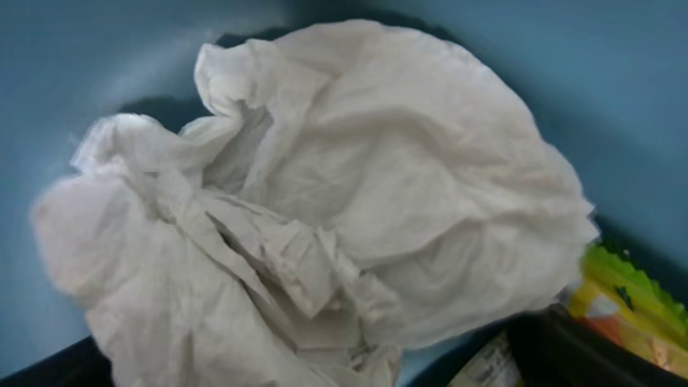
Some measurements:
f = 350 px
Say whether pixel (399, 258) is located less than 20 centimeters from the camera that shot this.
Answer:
Yes.
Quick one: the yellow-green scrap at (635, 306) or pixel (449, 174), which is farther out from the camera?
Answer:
The yellow-green scrap at (635, 306).
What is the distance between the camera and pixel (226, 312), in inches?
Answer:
2.6 inches.
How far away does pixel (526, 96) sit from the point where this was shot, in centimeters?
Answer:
10.6 centimeters.
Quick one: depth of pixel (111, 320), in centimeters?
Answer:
6.3 centimeters.
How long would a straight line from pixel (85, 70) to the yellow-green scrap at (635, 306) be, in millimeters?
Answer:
160 millimeters.
